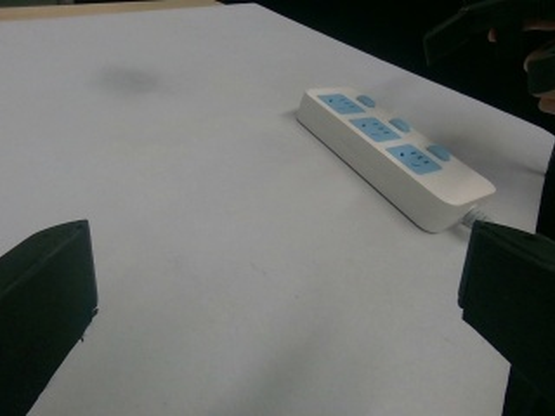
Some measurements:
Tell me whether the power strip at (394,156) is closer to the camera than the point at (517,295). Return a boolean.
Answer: False
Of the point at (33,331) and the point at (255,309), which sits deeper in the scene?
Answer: The point at (255,309).
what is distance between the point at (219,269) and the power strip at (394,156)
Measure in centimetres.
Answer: 16.5 centimetres.
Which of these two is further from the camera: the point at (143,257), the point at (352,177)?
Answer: The point at (352,177).
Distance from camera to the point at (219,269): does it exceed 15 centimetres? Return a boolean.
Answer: True
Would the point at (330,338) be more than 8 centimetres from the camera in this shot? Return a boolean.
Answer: True
